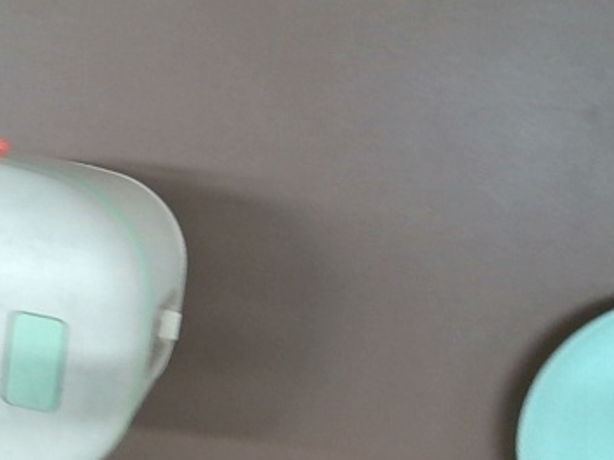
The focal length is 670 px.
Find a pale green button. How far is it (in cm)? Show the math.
Pixel: (32, 353)
Edges: (6, 358), (63, 365)
Apparent size = √((63 - 6)² + (365 - 358)²) = 57 px
Real size ≈ 2.5 cm
Depth = focal length × real size / apparent size = 670 × 2.5 / 57 = 29.4 cm
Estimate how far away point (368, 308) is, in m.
0.46
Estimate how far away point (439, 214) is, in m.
0.45
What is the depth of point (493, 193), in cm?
43.9
